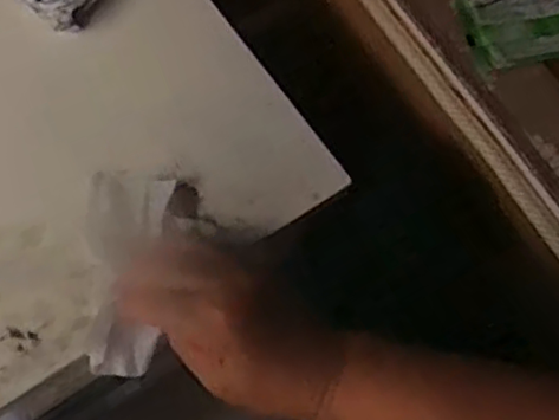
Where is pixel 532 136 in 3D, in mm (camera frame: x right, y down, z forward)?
(179, -53, 540)

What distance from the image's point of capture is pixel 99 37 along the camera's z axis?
537 mm

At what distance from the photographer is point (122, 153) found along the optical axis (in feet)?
1.625

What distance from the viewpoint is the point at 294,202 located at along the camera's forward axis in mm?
499

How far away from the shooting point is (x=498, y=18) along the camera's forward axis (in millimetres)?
558

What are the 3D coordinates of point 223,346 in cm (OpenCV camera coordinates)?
(-3.1, 7.4, 41.6)

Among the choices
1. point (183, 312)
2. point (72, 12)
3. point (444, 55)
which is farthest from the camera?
point (444, 55)

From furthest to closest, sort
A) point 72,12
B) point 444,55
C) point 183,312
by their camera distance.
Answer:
point 444,55 → point 72,12 → point 183,312

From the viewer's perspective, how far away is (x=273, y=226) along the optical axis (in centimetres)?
49.2

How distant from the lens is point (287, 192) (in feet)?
1.643

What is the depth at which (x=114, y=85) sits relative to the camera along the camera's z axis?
523 millimetres

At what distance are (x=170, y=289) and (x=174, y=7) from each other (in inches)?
9.14

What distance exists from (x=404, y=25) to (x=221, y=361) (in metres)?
0.310

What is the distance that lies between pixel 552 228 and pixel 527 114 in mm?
83

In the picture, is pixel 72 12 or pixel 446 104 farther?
pixel 446 104

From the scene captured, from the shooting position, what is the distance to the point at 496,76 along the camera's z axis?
0.547 meters

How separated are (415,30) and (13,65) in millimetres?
309

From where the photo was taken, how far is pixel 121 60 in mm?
530

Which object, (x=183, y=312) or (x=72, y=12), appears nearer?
(x=183, y=312)

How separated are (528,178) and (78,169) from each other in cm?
31.5

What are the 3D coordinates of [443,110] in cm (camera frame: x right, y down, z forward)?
(13.0, -8.0, 59.4)

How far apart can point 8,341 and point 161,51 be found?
0.743 ft
